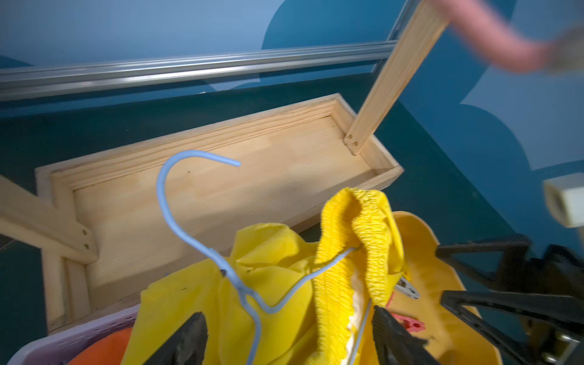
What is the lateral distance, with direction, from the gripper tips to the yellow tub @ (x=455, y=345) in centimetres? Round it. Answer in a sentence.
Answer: The side-to-side move that centers the gripper on the yellow tub is 26 cm right.
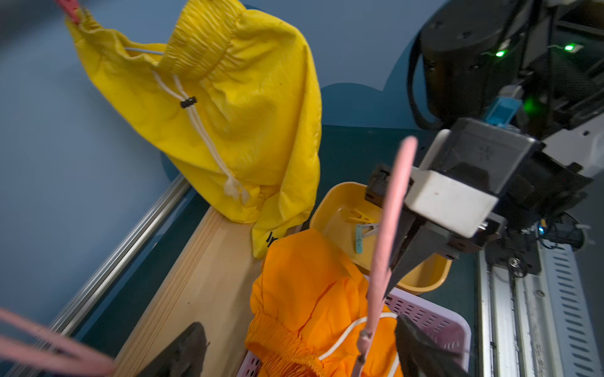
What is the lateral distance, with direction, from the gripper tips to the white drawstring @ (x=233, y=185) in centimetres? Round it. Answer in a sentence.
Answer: The side-to-side move that centers the gripper on the white drawstring @ (x=233, y=185) is 12 cm left.
